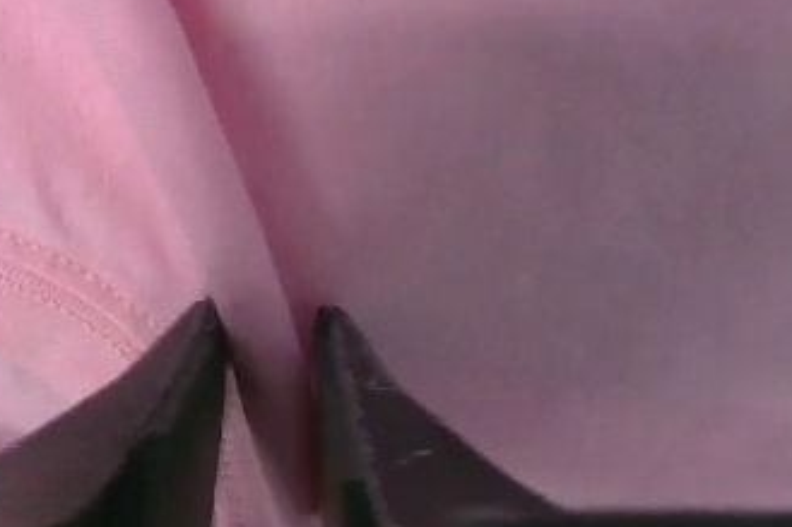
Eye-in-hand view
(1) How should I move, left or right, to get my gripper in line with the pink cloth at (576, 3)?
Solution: right
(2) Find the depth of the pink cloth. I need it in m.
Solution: around 0.124 metres
